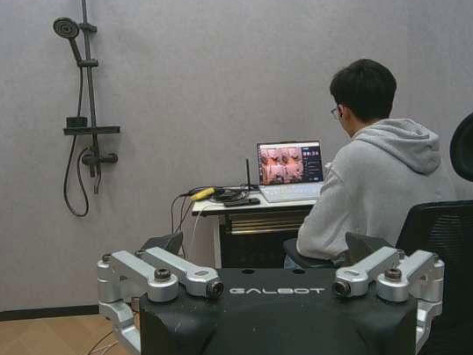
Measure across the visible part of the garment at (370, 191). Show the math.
Actual span: about 48.4 cm
Endpoints: (297, 247), (438, 141)
Apparent span = sqrt((438 - 297)^2 + (247 - 141)^2) = 176 px
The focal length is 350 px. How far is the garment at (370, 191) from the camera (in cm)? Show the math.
Distance = focal length * actual span / apparent span = 350 * 48.4 / 176 = 96.2 cm
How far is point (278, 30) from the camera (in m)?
1.911
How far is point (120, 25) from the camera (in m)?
1.863
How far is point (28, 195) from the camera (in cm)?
193.4
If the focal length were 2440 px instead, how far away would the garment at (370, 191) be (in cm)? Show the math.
Distance = focal length * actual span / apparent span = 2440 * 48.4 / 176 = 671.0 cm
